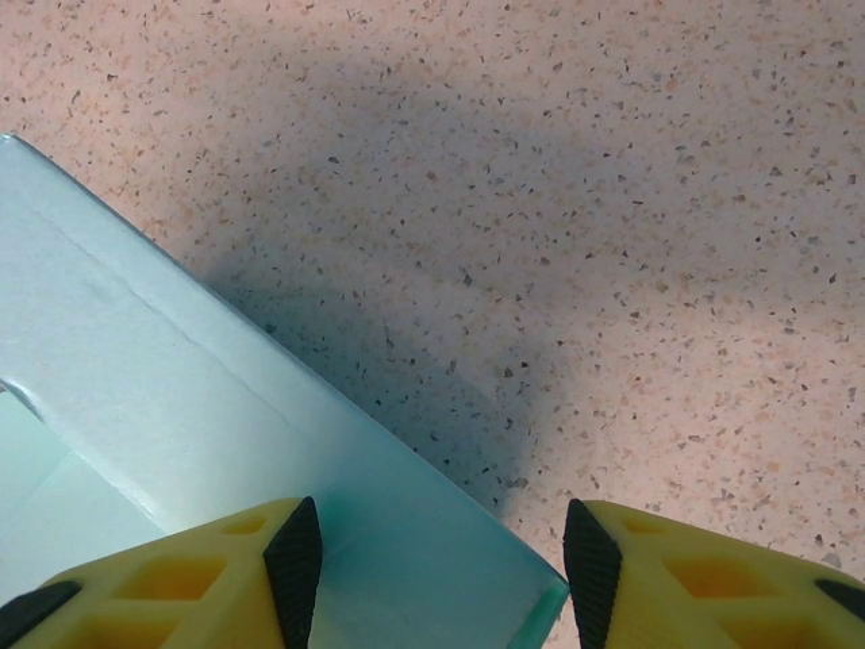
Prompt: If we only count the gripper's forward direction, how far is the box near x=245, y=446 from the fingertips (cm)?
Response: 1.1 cm

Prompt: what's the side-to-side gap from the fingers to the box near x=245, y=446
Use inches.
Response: left: 1.5 in

